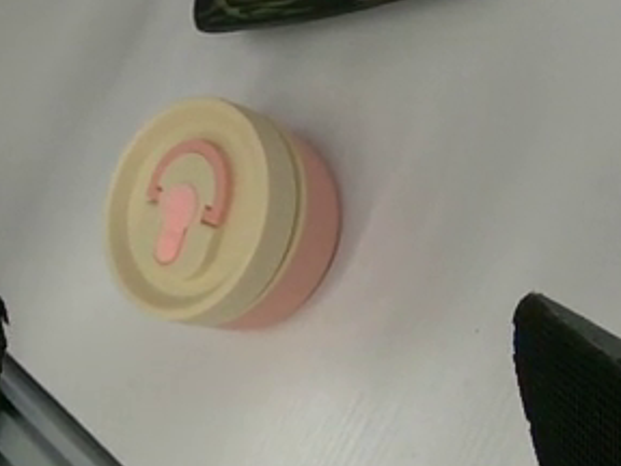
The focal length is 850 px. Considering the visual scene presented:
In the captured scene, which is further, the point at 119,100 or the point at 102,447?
the point at 119,100

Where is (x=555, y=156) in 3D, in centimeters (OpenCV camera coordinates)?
(11.2, -3.6, 39.3)

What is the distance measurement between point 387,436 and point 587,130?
17.0 cm

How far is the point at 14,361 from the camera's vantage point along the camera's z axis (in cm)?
56.9

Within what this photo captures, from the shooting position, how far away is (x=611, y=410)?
11.0 centimetres

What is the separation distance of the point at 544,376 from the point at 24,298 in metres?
0.50

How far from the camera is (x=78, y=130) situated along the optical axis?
58.6 cm

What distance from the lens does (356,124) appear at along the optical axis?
1.502 ft

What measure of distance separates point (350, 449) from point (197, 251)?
0.12 m

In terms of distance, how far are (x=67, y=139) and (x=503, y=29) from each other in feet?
1.04

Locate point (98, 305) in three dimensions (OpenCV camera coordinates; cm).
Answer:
(-13.5, 4.6, 53.5)

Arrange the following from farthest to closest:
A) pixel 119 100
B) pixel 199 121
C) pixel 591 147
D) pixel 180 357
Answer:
pixel 119 100 > pixel 180 357 > pixel 199 121 > pixel 591 147

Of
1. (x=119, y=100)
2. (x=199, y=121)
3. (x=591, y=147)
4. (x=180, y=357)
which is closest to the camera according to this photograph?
(x=591, y=147)

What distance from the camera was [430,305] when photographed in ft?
1.35

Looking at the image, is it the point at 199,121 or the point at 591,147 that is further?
the point at 199,121

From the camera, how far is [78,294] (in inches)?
21.54

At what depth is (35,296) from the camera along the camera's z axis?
569 millimetres

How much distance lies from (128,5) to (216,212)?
0.25 metres

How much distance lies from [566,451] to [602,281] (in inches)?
10.19

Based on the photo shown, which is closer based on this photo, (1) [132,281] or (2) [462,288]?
(2) [462,288]

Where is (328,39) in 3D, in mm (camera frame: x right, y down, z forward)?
(10, -111, 481)

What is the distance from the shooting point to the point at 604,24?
394 millimetres

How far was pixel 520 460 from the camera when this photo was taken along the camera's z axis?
0.37 metres
